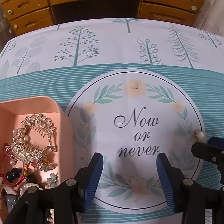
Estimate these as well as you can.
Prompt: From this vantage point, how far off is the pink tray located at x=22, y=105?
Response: 155 mm

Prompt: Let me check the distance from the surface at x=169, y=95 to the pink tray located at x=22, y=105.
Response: 209 mm

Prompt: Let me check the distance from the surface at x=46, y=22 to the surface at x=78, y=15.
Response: 212 mm

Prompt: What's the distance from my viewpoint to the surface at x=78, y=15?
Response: 631 mm

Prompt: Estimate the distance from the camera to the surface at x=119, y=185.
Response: 146 mm

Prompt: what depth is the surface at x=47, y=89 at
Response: 198 mm

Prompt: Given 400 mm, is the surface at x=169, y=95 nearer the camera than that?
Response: yes

